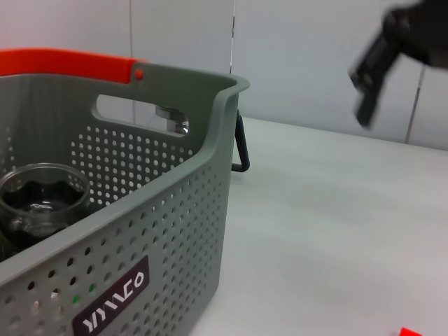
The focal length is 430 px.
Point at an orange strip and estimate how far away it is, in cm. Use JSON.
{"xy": [16, 61], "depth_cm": 41.3}
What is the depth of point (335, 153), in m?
0.76
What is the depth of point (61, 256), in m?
0.18
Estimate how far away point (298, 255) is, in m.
0.46
